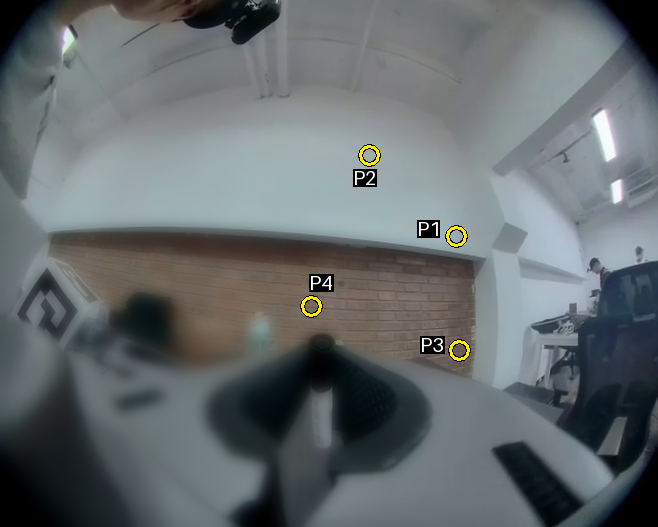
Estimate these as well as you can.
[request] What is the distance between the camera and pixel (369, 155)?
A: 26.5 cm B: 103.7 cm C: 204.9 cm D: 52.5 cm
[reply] B
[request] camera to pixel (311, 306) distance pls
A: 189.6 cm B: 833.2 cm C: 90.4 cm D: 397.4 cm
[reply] C
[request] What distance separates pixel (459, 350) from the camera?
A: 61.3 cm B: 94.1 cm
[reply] B
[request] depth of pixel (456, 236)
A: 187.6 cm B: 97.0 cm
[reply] B
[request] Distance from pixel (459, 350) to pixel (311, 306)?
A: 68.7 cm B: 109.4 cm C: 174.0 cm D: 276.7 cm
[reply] B
